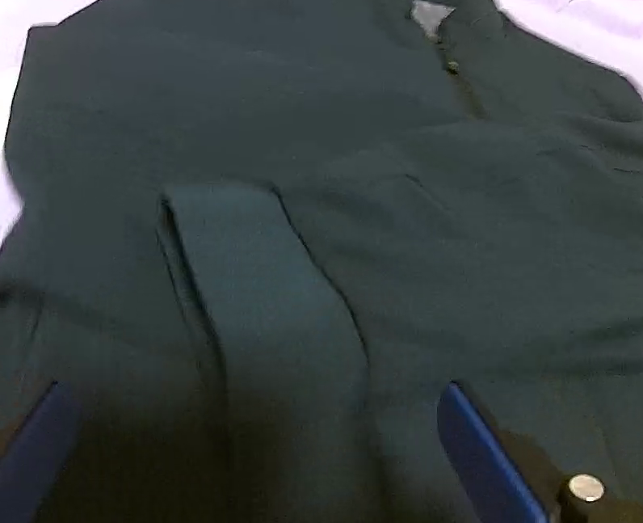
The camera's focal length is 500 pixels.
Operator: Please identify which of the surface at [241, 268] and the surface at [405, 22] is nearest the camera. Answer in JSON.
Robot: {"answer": "surface at [241, 268]"}
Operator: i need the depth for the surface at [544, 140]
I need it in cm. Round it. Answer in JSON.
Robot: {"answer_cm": 27}
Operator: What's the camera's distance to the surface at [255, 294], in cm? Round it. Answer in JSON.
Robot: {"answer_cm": 17}
